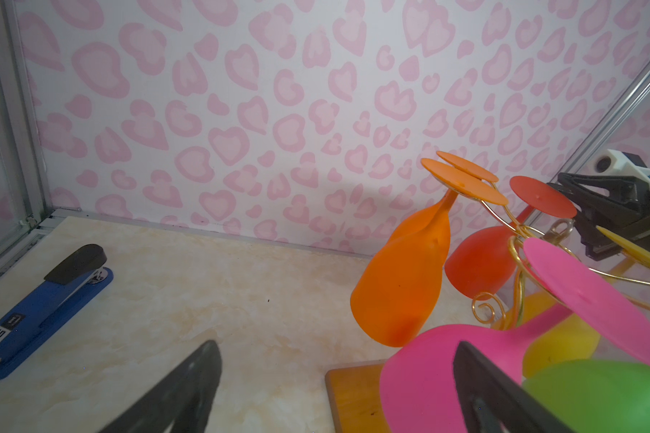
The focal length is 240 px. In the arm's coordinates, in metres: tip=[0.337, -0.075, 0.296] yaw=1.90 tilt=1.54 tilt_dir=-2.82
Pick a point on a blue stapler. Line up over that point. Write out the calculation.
Blue stapler: pixel (79, 277)
Spot straight below the gripper: below the image
Error right in the image ~ -0.263 m
Error up in the image ~ 0.188 m
Image right, in the arm's axes = (cos(yaw), sin(yaw)) = (cos(1.90), sin(1.90)) = (-0.323, 0.946)
Image up, in the arm's axes = (-sin(yaw), cos(yaw)) = (-0.946, -0.323)
Move = error right * image right + error up * image up = -0.263 * (-0.323, 0.946) + 0.188 * (-0.946, -0.323) = (-0.093, -0.310) m
New position = tip + move = (0.337, -0.075) + (-0.093, -0.310) = (0.244, -0.385) m
Length of the move = sqrt((-0.093)**2 + (-0.310)**2) = 0.324 m
Lined up before the move (within 0.02 m)? 0.324 >= 0.02, so no
